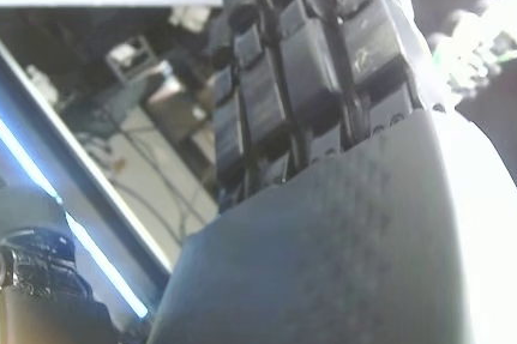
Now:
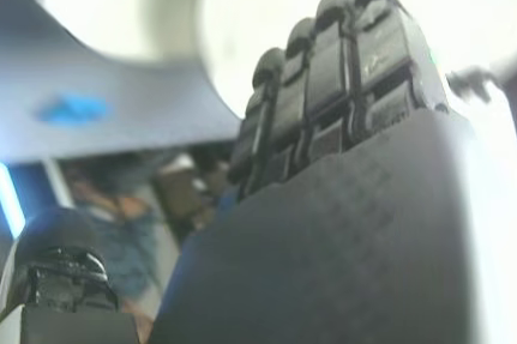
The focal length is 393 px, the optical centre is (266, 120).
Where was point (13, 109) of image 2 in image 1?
out of view
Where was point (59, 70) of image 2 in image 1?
out of view
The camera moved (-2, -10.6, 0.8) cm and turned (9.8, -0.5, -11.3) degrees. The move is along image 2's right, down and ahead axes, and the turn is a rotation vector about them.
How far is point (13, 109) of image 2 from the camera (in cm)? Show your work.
Same point in image 1: out of view, so can't triangulate
Estimated depth: about 23.4 cm
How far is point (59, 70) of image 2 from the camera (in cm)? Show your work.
Same point in image 1: out of view, so can't triangulate
Estimated depth: about 21.9 cm
